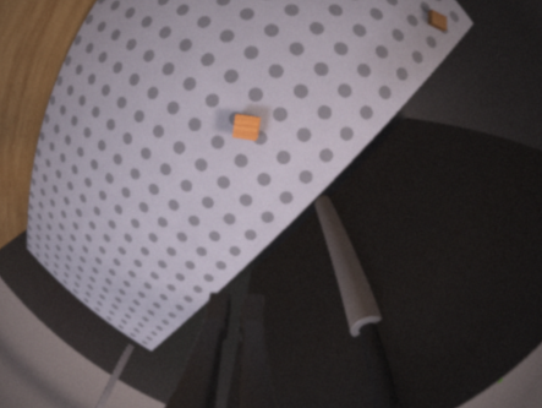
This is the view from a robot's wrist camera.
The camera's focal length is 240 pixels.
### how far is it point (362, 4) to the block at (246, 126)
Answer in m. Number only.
0.289

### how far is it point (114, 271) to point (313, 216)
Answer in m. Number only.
0.984

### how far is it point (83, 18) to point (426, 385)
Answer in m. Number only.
1.063

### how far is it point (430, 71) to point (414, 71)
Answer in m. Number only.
0.035

